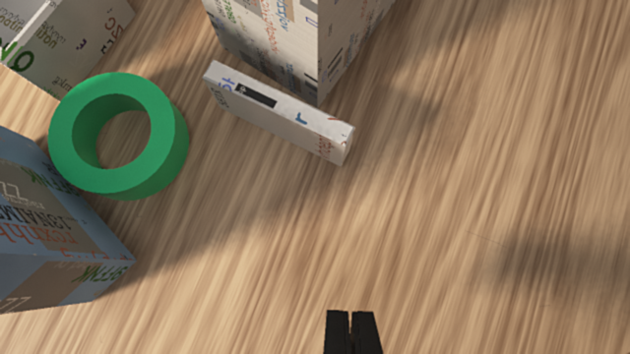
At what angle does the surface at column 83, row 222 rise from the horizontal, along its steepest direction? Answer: Approximately 90 degrees.
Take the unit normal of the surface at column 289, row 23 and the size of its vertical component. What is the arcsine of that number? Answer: Approximately 0 degrees.
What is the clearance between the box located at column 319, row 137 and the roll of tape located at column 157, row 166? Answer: Approximately 0.7 in.
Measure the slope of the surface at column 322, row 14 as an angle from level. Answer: Approximately 90 degrees.
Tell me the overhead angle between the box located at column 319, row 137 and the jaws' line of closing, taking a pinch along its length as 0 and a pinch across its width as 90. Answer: Approximately 25 degrees.
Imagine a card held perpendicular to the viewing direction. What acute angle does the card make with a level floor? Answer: Approximately 12 degrees.
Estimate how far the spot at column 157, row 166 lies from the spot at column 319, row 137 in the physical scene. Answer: Approximately 2.6 in.
